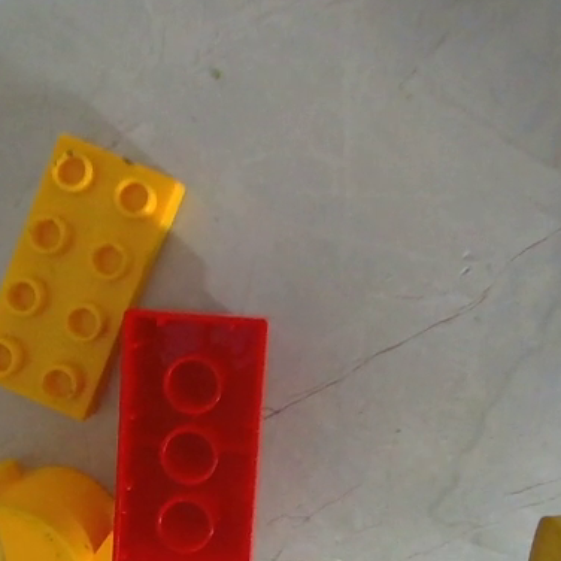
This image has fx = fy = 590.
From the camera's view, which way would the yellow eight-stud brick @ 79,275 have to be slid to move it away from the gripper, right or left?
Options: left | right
left
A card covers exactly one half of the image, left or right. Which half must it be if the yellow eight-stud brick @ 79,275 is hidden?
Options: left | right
left
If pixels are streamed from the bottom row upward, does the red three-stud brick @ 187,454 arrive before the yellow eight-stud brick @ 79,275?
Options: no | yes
yes
